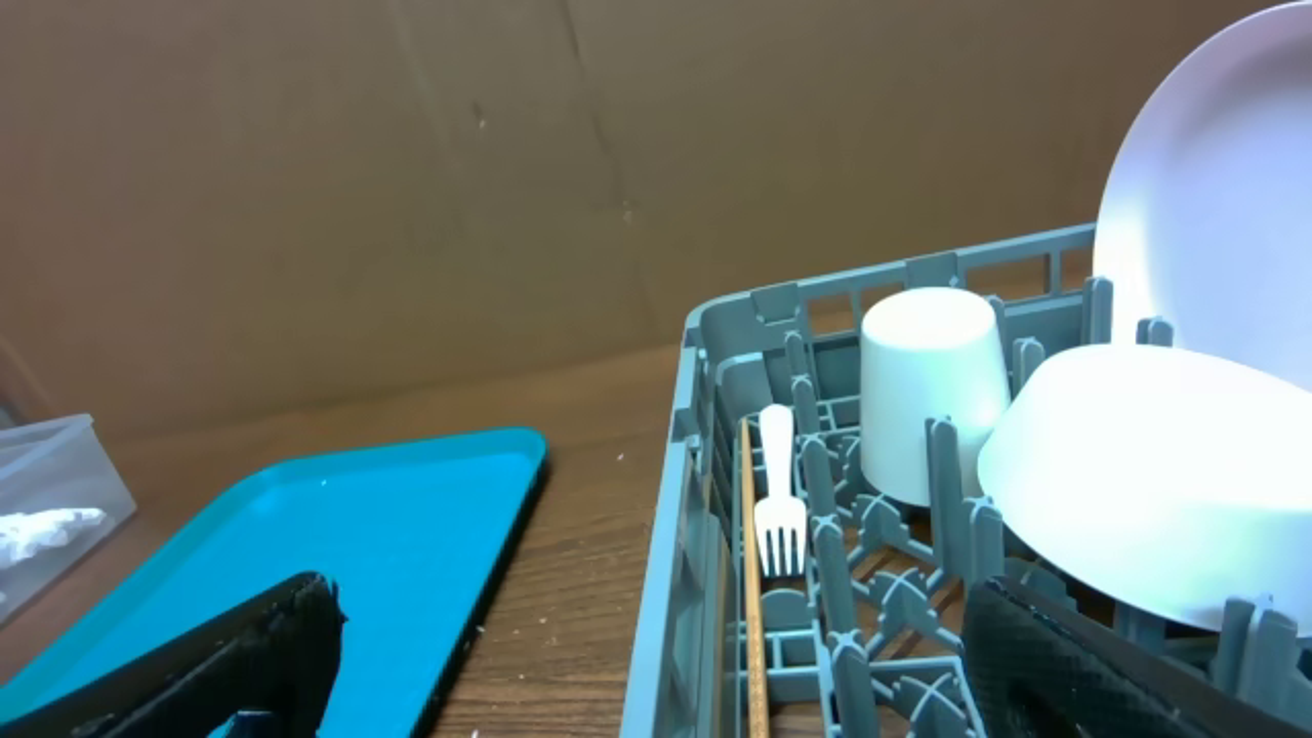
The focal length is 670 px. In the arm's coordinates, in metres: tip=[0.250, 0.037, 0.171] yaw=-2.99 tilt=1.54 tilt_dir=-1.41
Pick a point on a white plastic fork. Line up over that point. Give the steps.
White plastic fork: at (782, 511)
Spot straight below the gripper: below the picture
Offset right in the picture ≈ 0.027 m
Offset up in the picture ≈ 0.195 m
Picture right, in the arm's axes = (cos(yaw), sin(yaw)) = (cos(-2.99), sin(-2.99)) = (-0.989, -0.151)
Picture up, in the arm's axes = (-sin(yaw), cos(yaw)) = (0.151, -0.989)
Move = offset right · picture right + offset up · picture up = 0.027 · (-0.989, -0.151) + 0.195 · (0.151, -0.989) = (0.003, -0.197) m
Target = tip + move = (0.250, 0.037) + (0.003, -0.197) = (0.253, -0.160) m
Distance to move = √(0.003² + (-0.197)²) = 0.197 m
Lined up before moving (within 0.02 m)? 0.197 ≥ 0.02, so no
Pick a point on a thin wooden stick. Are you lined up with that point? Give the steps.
Thin wooden stick: at (759, 704)
Spot straight below the gripper: below the picture
Offset right in the picture ≈ 0.000 m
Offset up in the picture ≈ 0.102 m
Picture right, in the arm's axes = (cos(yaw), sin(yaw)) = (cos(-2.99), sin(-2.99)) = (-0.989, -0.151)
Picture up, in the arm's axes = (-sin(yaw), cos(yaw)) = (0.151, -0.989)
Move = offset right · picture right + offset up · picture up = 0.000 · (-0.989, -0.151) + 0.102 · (0.151, -0.989) = (0.015, -0.101) m
Target = tip + move = (0.250, 0.037) + (0.015, -0.101) = (0.265, -0.064) m
Distance to move = √(0.015² + (-0.101)²) = 0.102 m
Lined up (within 0.02 m)? 0.102 ≥ 0.02, so no
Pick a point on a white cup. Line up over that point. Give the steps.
White cup: at (931, 345)
Spot straight below the gripper: below the picture
Offset right in the picture ≈ 0.103 m
Offset up in the picture ≈ 0.192 m
Picture right, in the arm's axes = (cos(yaw), sin(yaw)) = (cos(-2.99), sin(-2.99)) = (-0.989, -0.151)
Picture up, in the arm's axes = (-sin(yaw), cos(yaw)) = (0.151, -0.989)
Move = offset right · picture right + offset up · picture up = 0.103 · (-0.989, -0.151) + 0.192 · (0.151, -0.989) = (-0.073, -0.205) m
Target = tip + move = (0.250, 0.037) + (-0.073, -0.205) = (0.177, -0.168) m
Distance to move = √((-0.073)² + (-0.205)²) = 0.218 m
Lined up before moving (within 0.02 m)? 0.218 ≥ 0.02, so no
